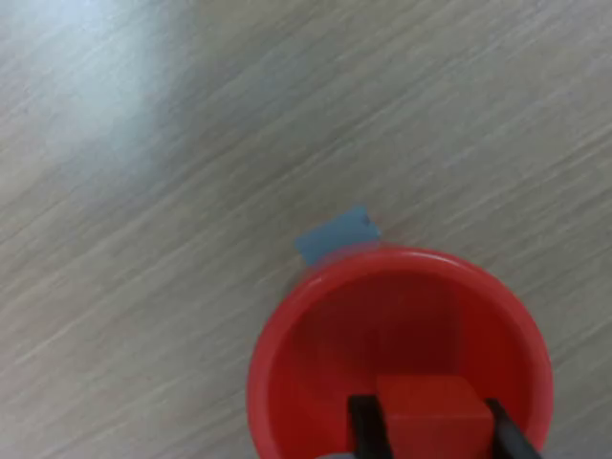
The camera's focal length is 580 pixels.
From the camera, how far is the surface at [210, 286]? 0.253 m
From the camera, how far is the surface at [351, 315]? 0.251 m
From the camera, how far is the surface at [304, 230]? 0.250 m
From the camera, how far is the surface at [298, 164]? 0.247 m
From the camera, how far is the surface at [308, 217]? 0.249 m
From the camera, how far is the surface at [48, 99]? 0.242 m
